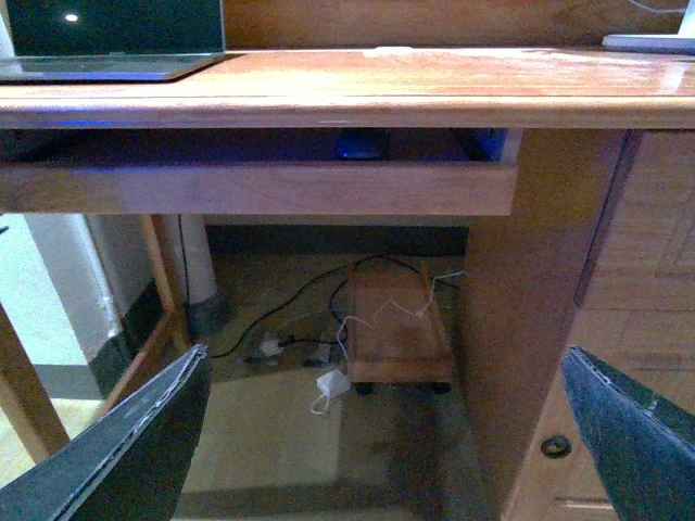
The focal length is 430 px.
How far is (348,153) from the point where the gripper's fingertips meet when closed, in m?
0.332

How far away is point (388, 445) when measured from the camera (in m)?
1.005

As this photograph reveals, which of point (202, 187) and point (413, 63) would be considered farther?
point (413, 63)

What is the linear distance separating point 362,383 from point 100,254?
717mm

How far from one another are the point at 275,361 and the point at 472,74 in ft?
3.284

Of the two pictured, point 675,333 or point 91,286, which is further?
point 91,286

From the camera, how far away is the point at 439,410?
108.5 centimetres

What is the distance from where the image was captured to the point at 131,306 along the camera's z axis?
1127mm

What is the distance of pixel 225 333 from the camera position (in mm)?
1364

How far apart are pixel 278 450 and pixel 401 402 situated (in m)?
0.330

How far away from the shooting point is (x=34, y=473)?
63 mm

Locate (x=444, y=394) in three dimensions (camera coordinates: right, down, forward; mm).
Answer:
(253, 337, 1130)

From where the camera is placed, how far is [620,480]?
0.274 ft

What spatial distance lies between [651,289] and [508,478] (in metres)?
0.421

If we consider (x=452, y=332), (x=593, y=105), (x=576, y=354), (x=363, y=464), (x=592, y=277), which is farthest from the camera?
(x=452, y=332)

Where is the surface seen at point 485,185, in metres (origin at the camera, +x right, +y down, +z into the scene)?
(0.123, -0.072, 0.384)

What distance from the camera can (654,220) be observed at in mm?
430

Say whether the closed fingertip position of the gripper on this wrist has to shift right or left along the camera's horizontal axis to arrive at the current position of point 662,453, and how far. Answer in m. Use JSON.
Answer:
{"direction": "right", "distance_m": 0.046}

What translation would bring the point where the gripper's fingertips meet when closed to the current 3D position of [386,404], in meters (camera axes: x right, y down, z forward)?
(0.091, 0.336, 1.015)

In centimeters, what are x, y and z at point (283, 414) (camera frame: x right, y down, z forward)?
(-16.3, 37.8, 109.8)

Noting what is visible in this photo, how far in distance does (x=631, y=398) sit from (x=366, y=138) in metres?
0.377

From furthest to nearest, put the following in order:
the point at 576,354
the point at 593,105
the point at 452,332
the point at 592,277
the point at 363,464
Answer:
1. the point at 452,332
2. the point at 363,464
3. the point at 592,277
4. the point at 593,105
5. the point at 576,354

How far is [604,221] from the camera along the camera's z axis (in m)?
0.450

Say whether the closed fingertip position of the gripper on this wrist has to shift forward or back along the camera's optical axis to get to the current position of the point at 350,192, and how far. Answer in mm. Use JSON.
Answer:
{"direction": "forward", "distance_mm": 296}

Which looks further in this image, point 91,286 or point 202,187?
point 91,286

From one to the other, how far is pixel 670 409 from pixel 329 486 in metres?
0.961

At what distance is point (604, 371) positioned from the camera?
0.089m
